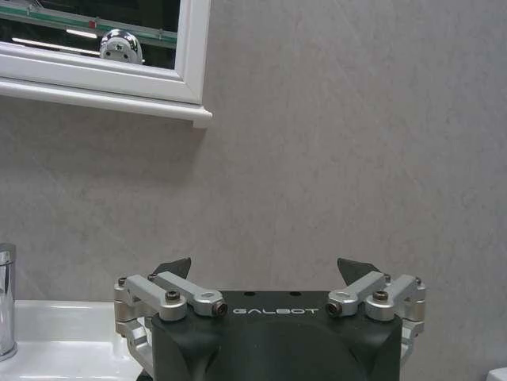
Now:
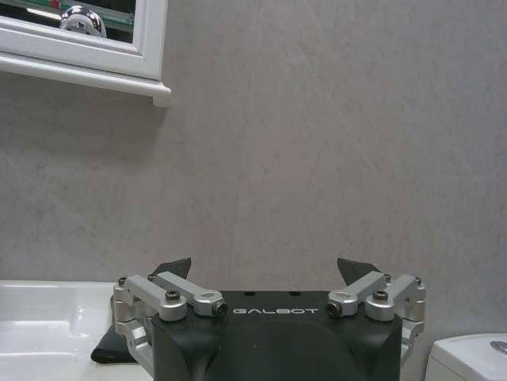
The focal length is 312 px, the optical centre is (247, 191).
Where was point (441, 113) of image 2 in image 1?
[491, 123]
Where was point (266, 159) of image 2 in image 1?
[305, 178]
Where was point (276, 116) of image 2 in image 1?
[314, 133]
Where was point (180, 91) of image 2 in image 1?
[219, 112]
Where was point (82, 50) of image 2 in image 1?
[127, 78]
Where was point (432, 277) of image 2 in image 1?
[485, 299]
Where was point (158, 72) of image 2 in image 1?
[199, 96]
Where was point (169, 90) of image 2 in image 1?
[210, 114]
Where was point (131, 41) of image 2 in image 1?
[172, 67]
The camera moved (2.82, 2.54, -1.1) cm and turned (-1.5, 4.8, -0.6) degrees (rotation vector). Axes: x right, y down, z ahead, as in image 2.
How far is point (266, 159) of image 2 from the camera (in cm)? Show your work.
Match in image 1: (305, 178)
Lens distortion: small
Without the rotation = (305, 178) rotated by (1.5, -4.8, 0.6) degrees = (279, 170)
Disparity in x = 279 − 266 = 13 px
Pixels from centre = 279 − 247 = 32 px
Depth = (focal length × move right − pixels from centre × move ahead) ÷ disparity = (312 × 2.82 − 32 × (-1.1)) ÷ 13 = (879.84 − (-35.2)) ÷ 13 = 915.04 ÷ 13 = 70.4 cm
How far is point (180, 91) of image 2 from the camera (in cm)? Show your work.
Match in image 1: (219, 112)
Lens distortion: small
Without the rotation = (219, 112) rotated by (1.5, -4.8, 0.6) degrees = (193, 102)
Disparity in x = 193 − 180 = 13 px
Pixels from centre = 193 − 247 = -54 px
Depth = (focal length × move right − pixels from centre × move ahead) ÷ disparity = (312 × 2.82 − (-54) × (-1.1)) ÷ 13 = (879.84 − 59.4) ÷ 13 = 820.44 ÷ 13 = 63.1 cm
